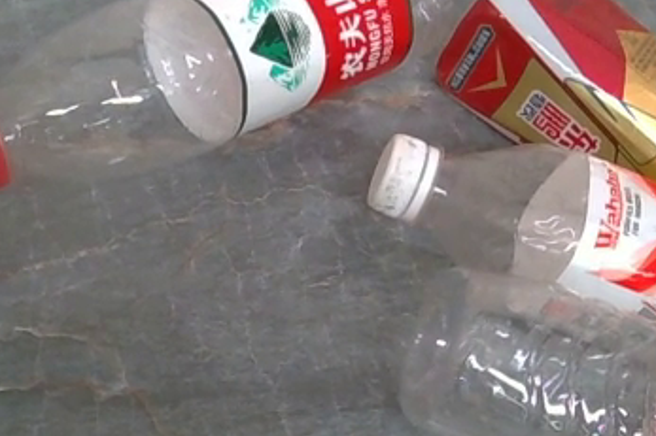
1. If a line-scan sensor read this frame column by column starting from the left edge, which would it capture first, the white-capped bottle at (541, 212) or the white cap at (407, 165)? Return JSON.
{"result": "the white cap"}
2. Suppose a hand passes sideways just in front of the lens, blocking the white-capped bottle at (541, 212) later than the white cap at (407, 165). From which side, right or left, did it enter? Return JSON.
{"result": "left"}
